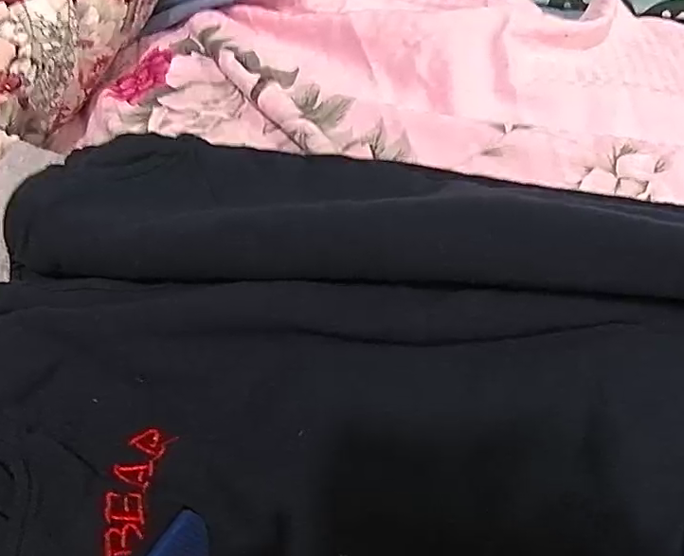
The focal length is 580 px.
[request] depth from camera for the spot at pixel (114,510)
(in inches) Reply in plain English.
[reply] It's 6.7 inches away.
[request] What's the depth to the spot at pixel (159,8), in inches? Reply in plain English.
[reply] The camera is 17.2 inches from the spot at pixel (159,8).
[request] distance from the spot at pixel (117,17) to the spot at pixel (464,493), in inches? Reply in plain English.
[reply] Around 14.9 inches, point to point.
[request] ok so the spot at pixel (421,113) and the spot at pixel (65,272), which one is further away from the camera in this shot
Reply in plain English.
[reply] The spot at pixel (421,113) sits farther back.
[request] Tell me the distance between the camera and the spot at pixel (464,493). (in inches) Reply in plain English.
[reply] Somewhere near 6.8 inches.
[request] Can you estimate how far the spot at pixel (613,188) is from the spot at pixel (65,272), in inches? Reply in plain English.
[reply] That's roughly 10.6 inches.
